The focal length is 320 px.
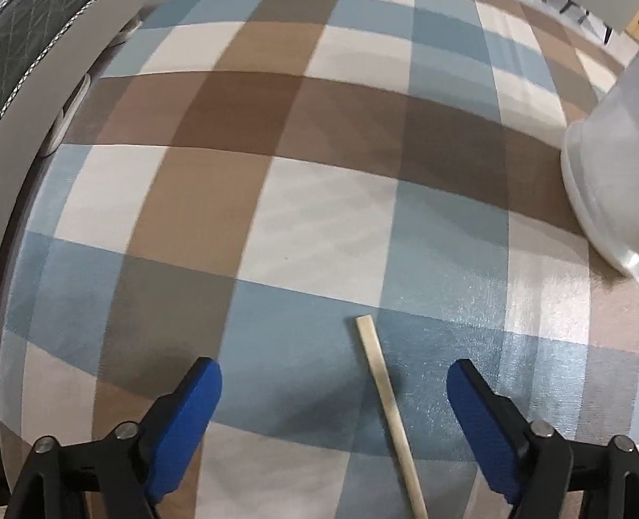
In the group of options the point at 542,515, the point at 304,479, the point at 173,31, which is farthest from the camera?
the point at 173,31

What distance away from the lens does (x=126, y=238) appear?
0.472 feet

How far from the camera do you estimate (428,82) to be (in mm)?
175

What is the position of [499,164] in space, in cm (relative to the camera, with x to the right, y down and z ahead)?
(10.1, -5.5, 15.8)

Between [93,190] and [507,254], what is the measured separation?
228 millimetres

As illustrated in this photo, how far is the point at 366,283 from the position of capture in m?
0.138

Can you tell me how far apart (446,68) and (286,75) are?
0.107m

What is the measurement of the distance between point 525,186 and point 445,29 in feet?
0.488

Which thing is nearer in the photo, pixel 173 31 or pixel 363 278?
pixel 363 278

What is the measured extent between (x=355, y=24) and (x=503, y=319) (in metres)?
0.218

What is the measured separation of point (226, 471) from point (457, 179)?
7.03 inches

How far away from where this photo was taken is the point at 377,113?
165 millimetres

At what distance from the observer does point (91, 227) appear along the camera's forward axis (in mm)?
146

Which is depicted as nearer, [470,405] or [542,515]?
[542,515]

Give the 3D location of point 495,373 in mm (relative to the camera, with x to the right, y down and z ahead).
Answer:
(80, 51, 126)

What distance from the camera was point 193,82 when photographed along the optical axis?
0.174 metres

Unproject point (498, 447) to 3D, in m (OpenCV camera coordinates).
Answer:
(0.046, 0.048, 0.063)

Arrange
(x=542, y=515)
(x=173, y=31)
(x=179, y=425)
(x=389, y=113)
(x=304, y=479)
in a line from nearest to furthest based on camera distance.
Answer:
(x=542, y=515) → (x=179, y=425) → (x=304, y=479) → (x=389, y=113) → (x=173, y=31)

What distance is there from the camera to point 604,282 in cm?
13.9

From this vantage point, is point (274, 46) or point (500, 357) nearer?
point (500, 357)

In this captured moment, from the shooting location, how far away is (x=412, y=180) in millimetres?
153

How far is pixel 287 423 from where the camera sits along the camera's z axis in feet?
0.398

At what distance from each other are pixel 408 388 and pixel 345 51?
0.656 ft
